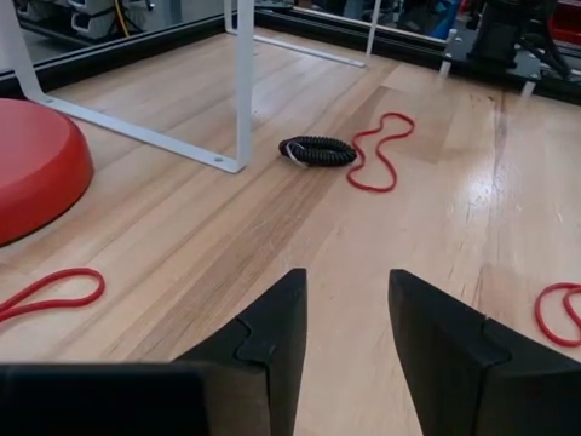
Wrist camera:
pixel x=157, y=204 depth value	9.9 in
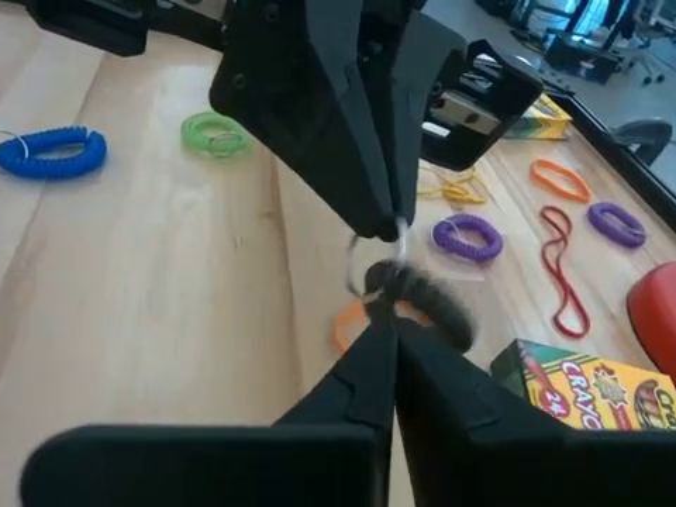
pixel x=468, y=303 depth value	11.3 in
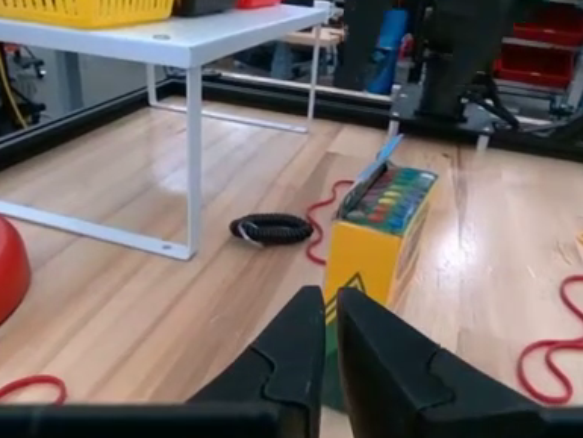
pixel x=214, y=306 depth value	11.2 in
